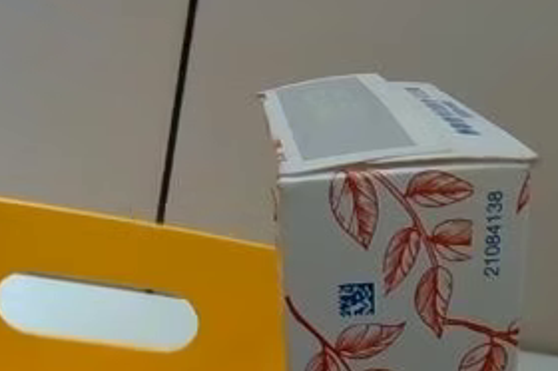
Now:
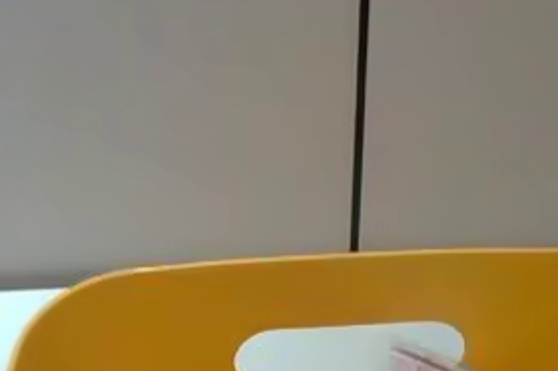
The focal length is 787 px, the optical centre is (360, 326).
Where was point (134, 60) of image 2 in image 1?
[9, 51]
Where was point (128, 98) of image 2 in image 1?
out of view
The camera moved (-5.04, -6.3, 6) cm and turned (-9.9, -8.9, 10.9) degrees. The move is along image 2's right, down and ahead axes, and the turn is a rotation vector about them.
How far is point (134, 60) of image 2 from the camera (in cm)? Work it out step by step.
Same point in image 1: (9, 51)
Lens distortion: small
Without the rotation = (9, 51) rotated by (9.9, 8.9, -10.9) degrees = (70, -26)
Disparity in y = -26 − 60 = -86 px
Pixels from centre = -26 − 326 = -352 px
Depth = (focal length × move down − pixels from centre × move ahead) ÷ disparity = (787 × (-6.3) − (-352) × 6) ÷ (-86) = (-4958.1 − (-2112)) ÷ (-86) = -2846.1 ÷ (-86) = 33.1 cm
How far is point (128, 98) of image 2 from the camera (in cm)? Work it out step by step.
Same point in image 1: out of view, so can't triangulate
Depth by eye ≈ 34.5 cm
